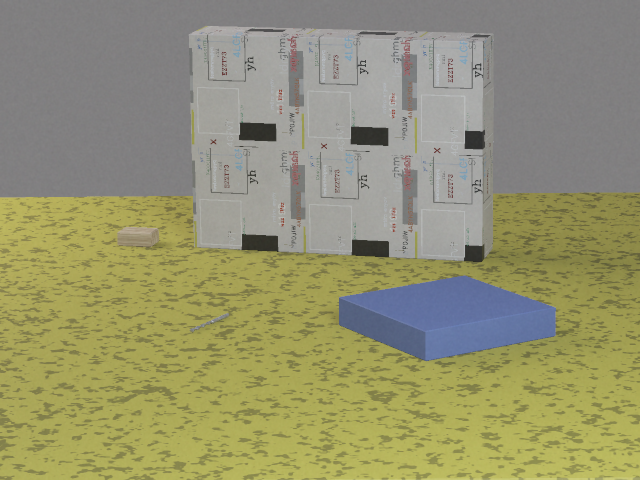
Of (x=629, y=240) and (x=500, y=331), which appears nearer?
(x=500, y=331)

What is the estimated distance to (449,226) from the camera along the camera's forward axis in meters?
2.15

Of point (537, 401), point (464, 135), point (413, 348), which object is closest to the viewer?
point (537, 401)

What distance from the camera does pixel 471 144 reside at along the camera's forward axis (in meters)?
2.13

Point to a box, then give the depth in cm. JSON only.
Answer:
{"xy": [343, 141], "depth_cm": 216.3}

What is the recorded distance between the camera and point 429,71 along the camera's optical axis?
2.13m

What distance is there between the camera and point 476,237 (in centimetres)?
215.1

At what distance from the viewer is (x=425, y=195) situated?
7.068 ft

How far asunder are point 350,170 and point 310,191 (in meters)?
0.04

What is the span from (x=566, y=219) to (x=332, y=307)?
396 mm

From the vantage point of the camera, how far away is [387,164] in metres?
2.16

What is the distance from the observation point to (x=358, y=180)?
216.8cm

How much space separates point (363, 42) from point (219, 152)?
0.574 ft

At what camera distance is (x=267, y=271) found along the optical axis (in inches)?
83.95

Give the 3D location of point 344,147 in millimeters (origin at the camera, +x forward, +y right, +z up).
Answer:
(2164, 22, 85)

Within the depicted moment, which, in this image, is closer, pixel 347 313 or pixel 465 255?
pixel 347 313

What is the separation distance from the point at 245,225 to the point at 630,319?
417 millimetres

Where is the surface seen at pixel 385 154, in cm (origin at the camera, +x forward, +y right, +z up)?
(215.5, 6.0, 7.8)
